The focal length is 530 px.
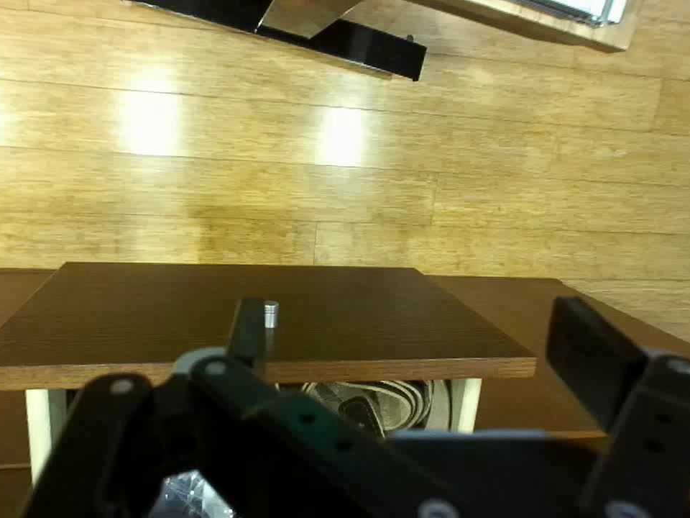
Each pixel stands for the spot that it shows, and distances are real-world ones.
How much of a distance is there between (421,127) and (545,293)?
1.722ft

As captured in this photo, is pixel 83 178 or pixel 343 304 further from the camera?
pixel 83 178

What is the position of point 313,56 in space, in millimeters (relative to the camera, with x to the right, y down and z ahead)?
(-79, -489, 1274)

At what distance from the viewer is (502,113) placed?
4.703ft

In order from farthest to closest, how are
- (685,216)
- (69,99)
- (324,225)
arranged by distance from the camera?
(685,216), (324,225), (69,99)

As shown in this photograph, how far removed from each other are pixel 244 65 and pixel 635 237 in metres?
1.215

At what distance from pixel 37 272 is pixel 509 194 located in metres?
1.229

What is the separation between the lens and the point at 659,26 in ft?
4.861

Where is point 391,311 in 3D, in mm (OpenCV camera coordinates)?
(38, 44, 446)

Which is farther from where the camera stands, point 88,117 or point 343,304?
point 88,117

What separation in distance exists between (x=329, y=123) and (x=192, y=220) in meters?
0.418

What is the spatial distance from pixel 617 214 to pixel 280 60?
104.8 cm

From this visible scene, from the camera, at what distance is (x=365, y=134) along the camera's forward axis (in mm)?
1354

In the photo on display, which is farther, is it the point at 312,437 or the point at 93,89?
the point at 93,89

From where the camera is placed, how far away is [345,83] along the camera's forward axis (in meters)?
1.311

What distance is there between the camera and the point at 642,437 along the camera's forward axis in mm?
91

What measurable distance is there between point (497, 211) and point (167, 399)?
146.1cm

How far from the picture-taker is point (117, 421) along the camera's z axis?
9.5cm

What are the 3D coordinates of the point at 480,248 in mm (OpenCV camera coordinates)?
(374, -29, 1499)

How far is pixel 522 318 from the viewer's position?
113.0cm

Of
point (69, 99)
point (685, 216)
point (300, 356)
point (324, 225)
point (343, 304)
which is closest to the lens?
point (300, 356)

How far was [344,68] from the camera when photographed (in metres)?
1.302

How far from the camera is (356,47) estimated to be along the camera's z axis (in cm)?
129.8
